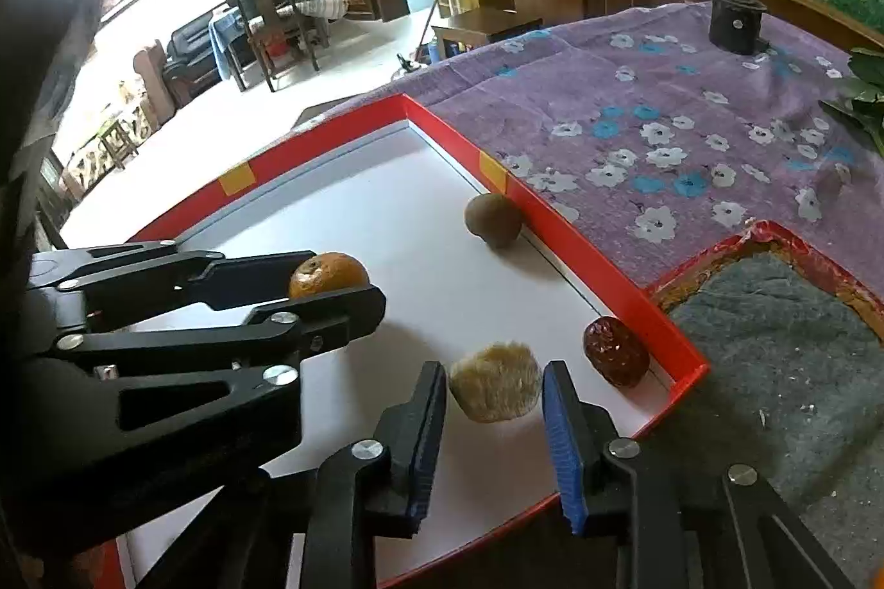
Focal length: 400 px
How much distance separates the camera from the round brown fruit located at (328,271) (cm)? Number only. 14.1
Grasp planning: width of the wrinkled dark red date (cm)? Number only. 1.8
